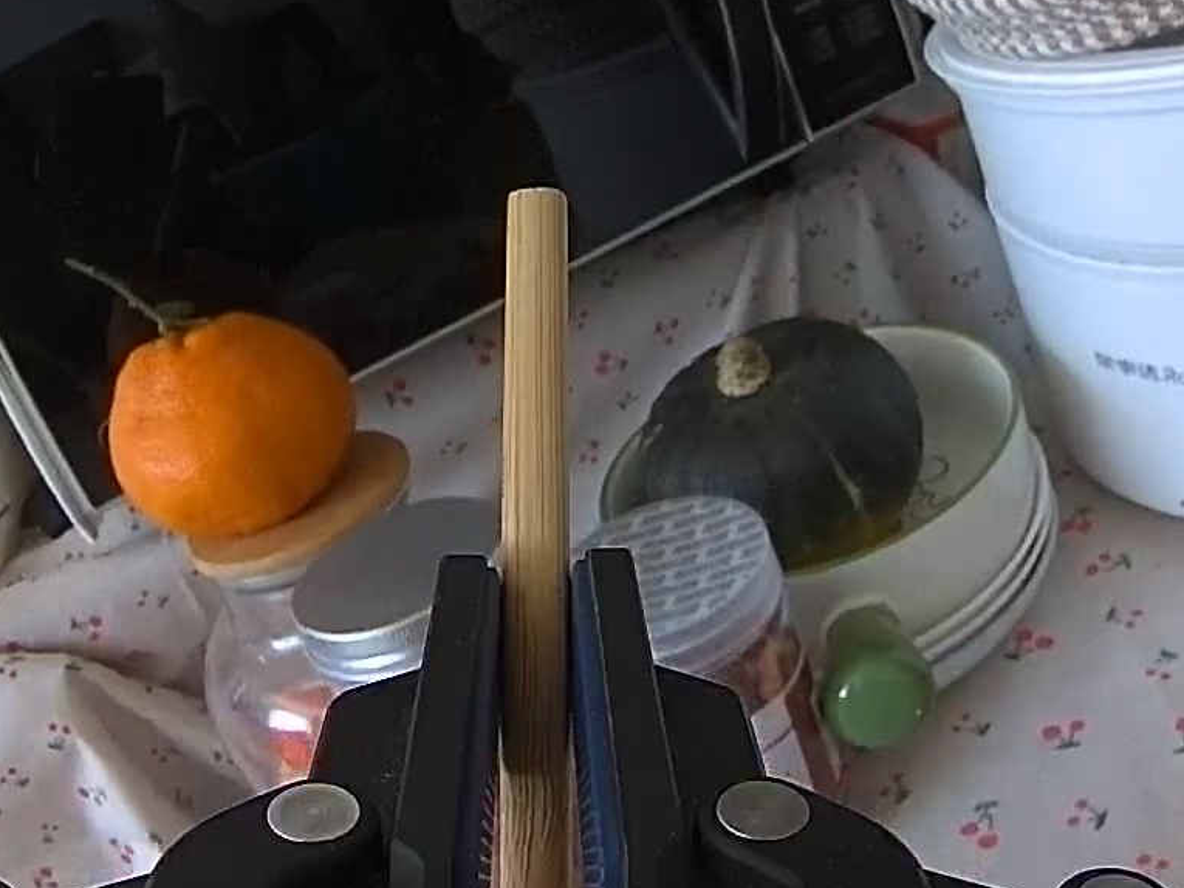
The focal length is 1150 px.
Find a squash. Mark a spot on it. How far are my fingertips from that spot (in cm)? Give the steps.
Where the fingertips would meet: pixel (544, 593), depth: about 12.9 cm
Squash: pixel (800, 420), depth: about 35.9 cm
Ahead = object depth - fingertip depth = 35.9 - 12.9 = 23.0 cm
Right of the fingertips: about 8.4 cm
Down from the fingertips: about 0.9 cm
Total distance = sqrt(ahead^2 + right^2 + down^2) = sqrt(23.0^2 + 8.4^2 + 0.9^2) = 24.5 cm
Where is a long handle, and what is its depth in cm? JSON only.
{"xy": [533, 887], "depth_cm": 10.5}
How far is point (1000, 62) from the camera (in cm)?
34.5
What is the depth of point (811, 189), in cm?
60.8
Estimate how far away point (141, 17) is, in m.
0.432
